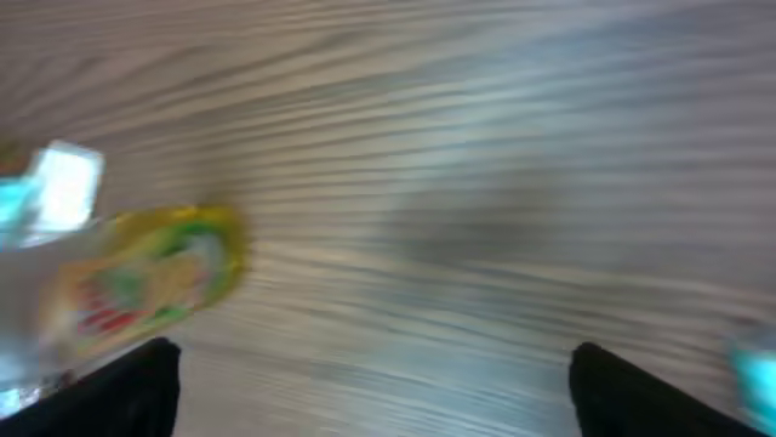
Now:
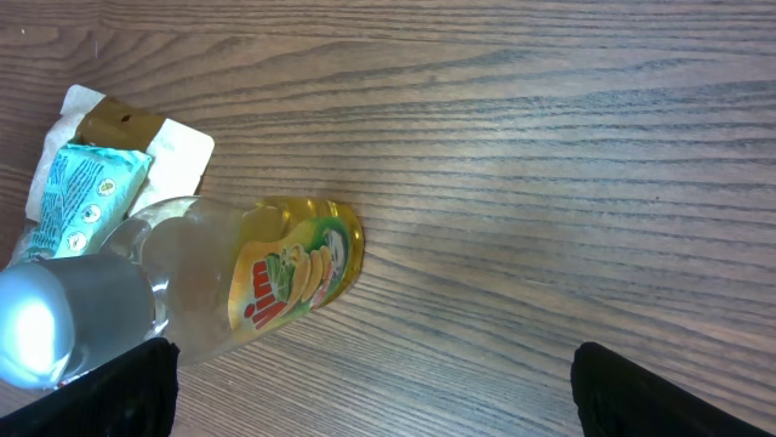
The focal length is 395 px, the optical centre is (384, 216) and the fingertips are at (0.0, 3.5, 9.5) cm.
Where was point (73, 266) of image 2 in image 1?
out of view
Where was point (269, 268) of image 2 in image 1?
[100, 284]
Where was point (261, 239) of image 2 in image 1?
[83, 259]
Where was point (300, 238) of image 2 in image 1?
[142, 250]
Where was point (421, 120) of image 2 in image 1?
[272, 114]
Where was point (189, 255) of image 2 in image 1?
out of view
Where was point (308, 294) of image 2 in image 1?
[175, 298]
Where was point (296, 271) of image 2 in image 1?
[143, 281]
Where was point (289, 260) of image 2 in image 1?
[128, 272]
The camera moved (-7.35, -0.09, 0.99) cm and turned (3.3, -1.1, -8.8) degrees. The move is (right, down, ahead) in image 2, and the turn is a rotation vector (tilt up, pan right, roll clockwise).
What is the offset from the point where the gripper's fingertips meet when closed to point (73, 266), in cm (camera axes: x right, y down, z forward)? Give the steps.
Same point in image 1: out of view, so can't triangulate
Depth by eye ≈ 9.9 cm
Right of the camera ≈ -8.0 cm
Down from the camera ≈ 1.3 cm
From the fingertips = (right, down, depth) - fingertips = (-8.0, 1.3, 9.9) - (0.0, 3.5, 9.5) = (-8.0, -2.2, 0.4) cm
Between the fingers? no
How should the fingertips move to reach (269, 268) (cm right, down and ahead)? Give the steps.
Same point in image 1: (100, 284)
Lens distortion: small
Without the rotation = (100, 284) rotated by (-3.3, 1.1, 8.8) degrees = (100, 263)
Shift in x = 100 - 269 = -169 px
Pixels from centre = 100 - 384 = -284 px
Depth = (focal length × move right - pixels from centre × move ahead) / shift = (395 × (-7.35) - (-284) × 0.99) / (-169) = (-2903.25 - (-281.16)) / (-169) = -2622.09 / (-169) = 15.5 cm
Right of the camera = (x - centre x) × depth / focal length = (269 - 384) × 15.5 / 395 = -4.5 cm
Down from the camera = (y - centre y) × depth / focal length = (268 - 216) × 15.5 / 395 = 2.0 cm
From the fingertips = (right, down, depth) - fingertips = (-4.5, 2.0, 15.5) - (0.0, 3.5, 9.5) = (-4.5, -1.5, 6.0) cm
Between the fingers? no
